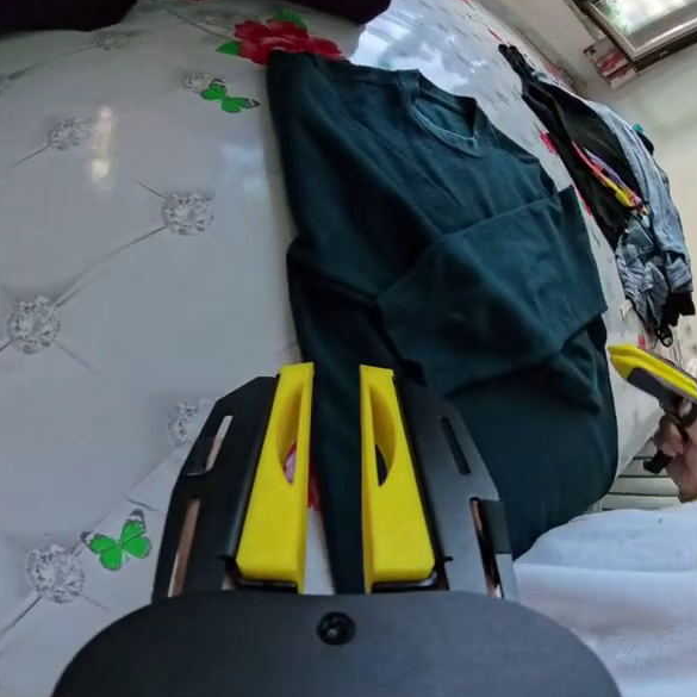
From the viewpoint of this photo, pixel (409, 524) is 0.068 m away.
From the viewpoint of this photo, pixel (461, 347) is 0.277 m away.
From the viewpoint of this photo, pixel (225, 161) is 0.225 m away.
From the viewpoint of this photo, pixel (363, 355) is 0.238 m away.
From the viewpoint of this photo, pixel (44, 439) is 0.134 m away.
